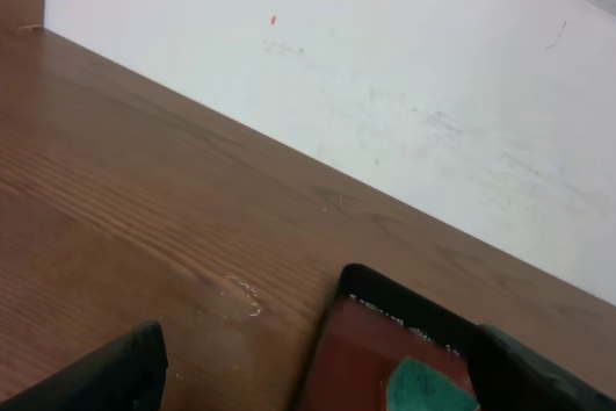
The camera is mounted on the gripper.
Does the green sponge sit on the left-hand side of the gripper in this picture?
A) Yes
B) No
B
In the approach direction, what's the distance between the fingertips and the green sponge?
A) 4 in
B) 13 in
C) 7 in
A
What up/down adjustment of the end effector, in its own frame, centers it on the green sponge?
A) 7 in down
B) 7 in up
A
